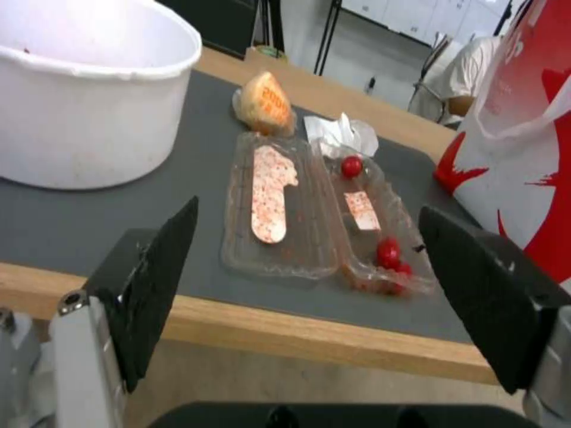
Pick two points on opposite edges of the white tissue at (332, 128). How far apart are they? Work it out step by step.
Physical size ≈ 12.8 cm
Opposite edges: (304, 121), (377, 140)
Size in pixels = sqrt((377 - 304)^2 + (140 - 121)^2) = 75 px
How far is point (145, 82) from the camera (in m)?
0.222
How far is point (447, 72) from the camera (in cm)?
207.5
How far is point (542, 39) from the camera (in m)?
0.339
